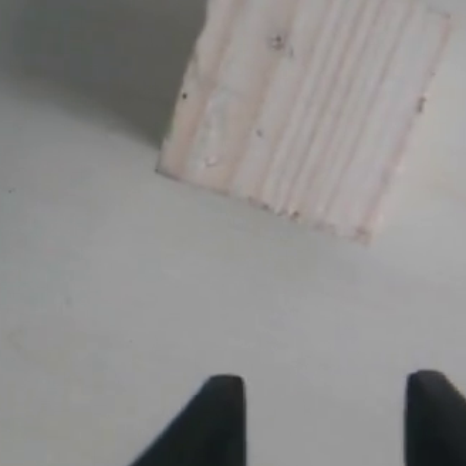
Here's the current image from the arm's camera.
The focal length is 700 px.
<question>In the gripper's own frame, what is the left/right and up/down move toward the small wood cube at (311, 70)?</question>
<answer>0.2cm left and 5.5cm up</answer>
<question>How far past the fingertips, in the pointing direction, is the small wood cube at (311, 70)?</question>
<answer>4.3cm</answer>
